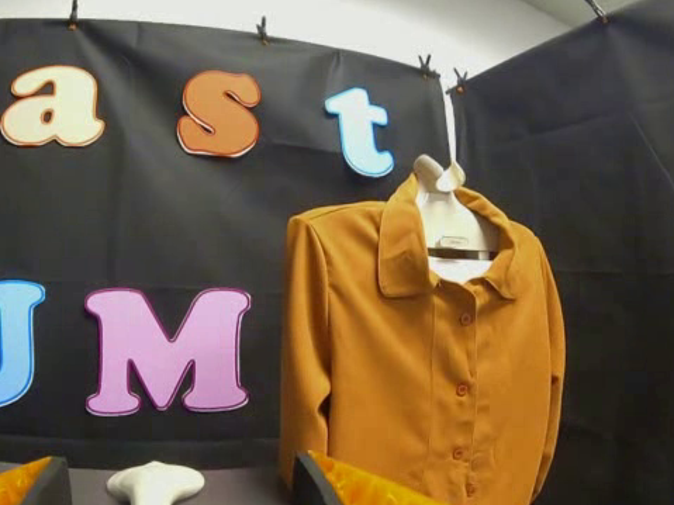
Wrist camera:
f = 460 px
Q: Where along the depth axis is the shirt at pixel (422, 362), counting from the camera?
A: 53.4 cm
Q: Range to the spot at pixel (356, 65)?
A: 136.6 cm
Q: The spot at pixel (439, 83) from the shirt at pixel (422, 362), distance?
A: 136.8 cm
Q: From this vantage point, how far off is the spot at pixel (297, 99)?
A: 121.4 cm
Q: Is the spot at pixel (83, 151) out past 200 cm from the camera?
A: Nope
